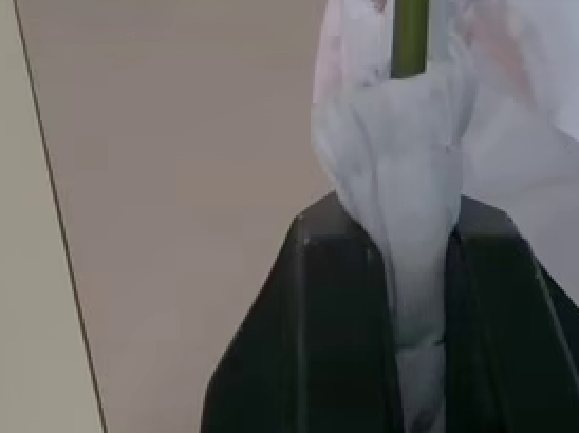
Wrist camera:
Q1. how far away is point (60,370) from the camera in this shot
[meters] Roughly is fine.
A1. about 0.32 m

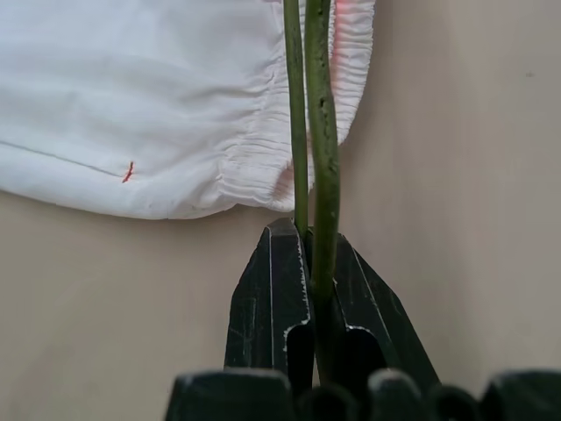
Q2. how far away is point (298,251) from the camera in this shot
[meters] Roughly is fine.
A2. about 0.07 m

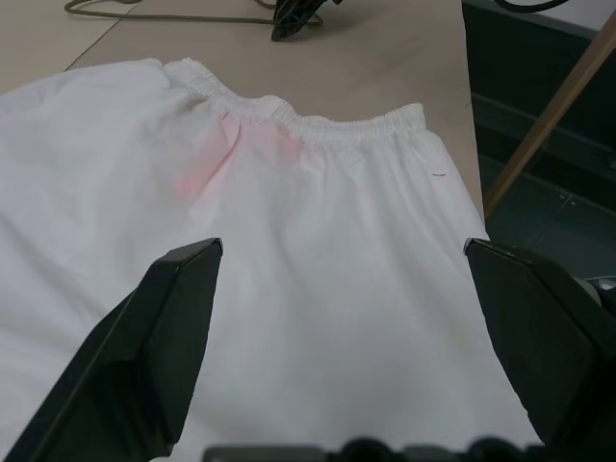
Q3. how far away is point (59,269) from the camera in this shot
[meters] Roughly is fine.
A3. about 0.23 m

